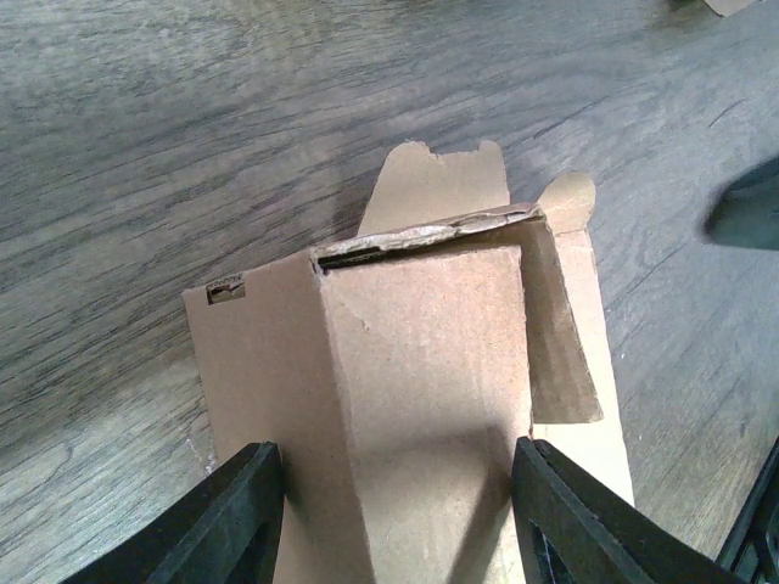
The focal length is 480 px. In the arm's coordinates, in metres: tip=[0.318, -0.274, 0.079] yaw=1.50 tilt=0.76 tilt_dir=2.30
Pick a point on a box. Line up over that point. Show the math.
Box: pixel (393, 355)
Where the gripper would land: (397, 469)
Gap right in the image ≈ -0.011 m
Gap up in the image ≈ 0.023 m
Image right, in the arm's axes = (cos(yaw), sin(yaw)) = (cos(1.50), sin(1.50)) = (0.071, 0.997)
Image up, in the arm's axes = (-sin(yaw), cos(yaw)) = (-0.997, 0.071)
Move = gap right × image right + gap up × image up = -0.011 × (0.071, 0.997) + 0.023 × (-0.997, 0.071) = (-0.024, -0.009) m
Goal = tip + move = (0.318, -0.274) + (-0.024, -0.009) = (0.294, -0.283) m
Length of the move = √((-0.024)² + (-0.009)²) = 0.026 m
Lined up to begin with (within 0.02 m)? 0.026 ≥ 0.02, so no
